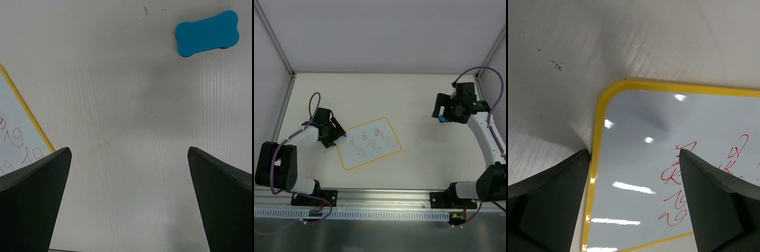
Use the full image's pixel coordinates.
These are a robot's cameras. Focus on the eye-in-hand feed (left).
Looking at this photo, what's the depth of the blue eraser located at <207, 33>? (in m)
0.245 m

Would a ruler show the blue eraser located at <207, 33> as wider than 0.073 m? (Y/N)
N

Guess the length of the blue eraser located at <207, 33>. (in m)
0.070 m

